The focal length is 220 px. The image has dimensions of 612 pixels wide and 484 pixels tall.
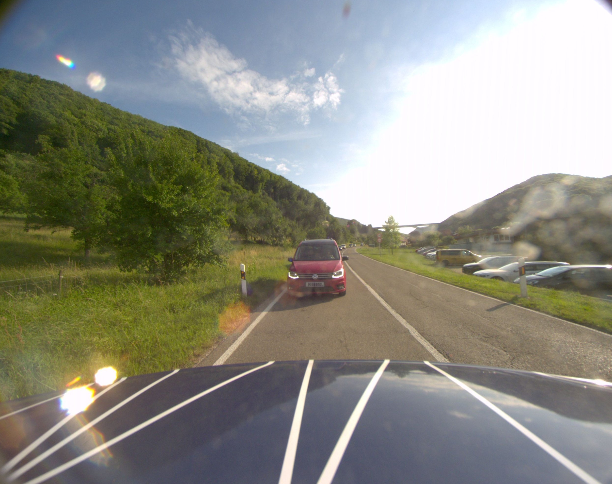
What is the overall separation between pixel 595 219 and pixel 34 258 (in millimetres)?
45728

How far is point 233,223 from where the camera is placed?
36.3 metres

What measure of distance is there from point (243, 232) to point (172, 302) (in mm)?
29200

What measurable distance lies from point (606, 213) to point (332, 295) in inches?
1202

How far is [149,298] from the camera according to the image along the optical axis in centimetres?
626

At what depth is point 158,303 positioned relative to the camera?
250 inches

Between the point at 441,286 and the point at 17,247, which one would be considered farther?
the point at 17,247

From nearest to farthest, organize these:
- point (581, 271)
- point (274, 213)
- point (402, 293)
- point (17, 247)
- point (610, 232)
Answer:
point (402, 293)
point (581, 271)
point (17, 247)
point (610, 232)
point (274, 213)

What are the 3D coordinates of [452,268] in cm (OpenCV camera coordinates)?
(1626, 294, 2431)

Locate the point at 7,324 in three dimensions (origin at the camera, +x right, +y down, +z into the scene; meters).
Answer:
(-5.72, 1.59, 4.41)

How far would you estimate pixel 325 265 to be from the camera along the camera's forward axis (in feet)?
22.0

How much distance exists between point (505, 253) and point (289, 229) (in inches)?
1601

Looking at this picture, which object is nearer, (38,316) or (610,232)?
(38,316)

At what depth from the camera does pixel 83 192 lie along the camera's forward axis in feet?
52.6

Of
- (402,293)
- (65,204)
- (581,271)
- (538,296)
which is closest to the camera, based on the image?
(402,293)

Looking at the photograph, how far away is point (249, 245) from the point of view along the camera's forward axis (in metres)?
32.3

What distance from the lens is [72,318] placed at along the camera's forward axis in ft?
16.0

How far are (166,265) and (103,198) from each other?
40.0 feet

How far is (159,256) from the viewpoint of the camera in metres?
8.34

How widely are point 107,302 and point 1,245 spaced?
17.6m

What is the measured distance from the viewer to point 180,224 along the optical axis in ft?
32.3

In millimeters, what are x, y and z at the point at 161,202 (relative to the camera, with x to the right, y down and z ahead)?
(-5420, -1464, 8646)

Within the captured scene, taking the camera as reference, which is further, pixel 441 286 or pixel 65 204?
pixel 65 204
